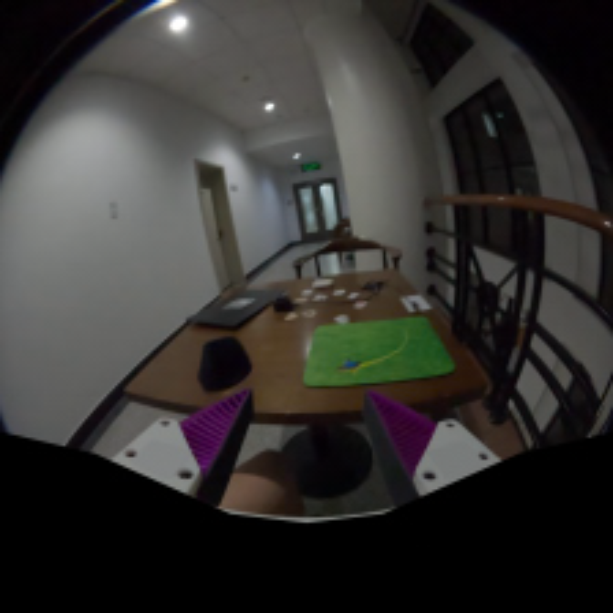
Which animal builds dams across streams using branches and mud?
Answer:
Beavers build dams across streams using branches and mud.
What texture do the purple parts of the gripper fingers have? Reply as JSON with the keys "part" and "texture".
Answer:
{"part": "purple gripper fingers", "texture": "ridged"}
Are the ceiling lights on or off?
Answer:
They are on
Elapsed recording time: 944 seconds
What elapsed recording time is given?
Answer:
The elapsed recording time given is 944 seconds.
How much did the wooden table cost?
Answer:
Can't tell from the photo
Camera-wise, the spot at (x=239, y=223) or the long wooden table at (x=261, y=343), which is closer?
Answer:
The long wooden table at (x=261, y=343).
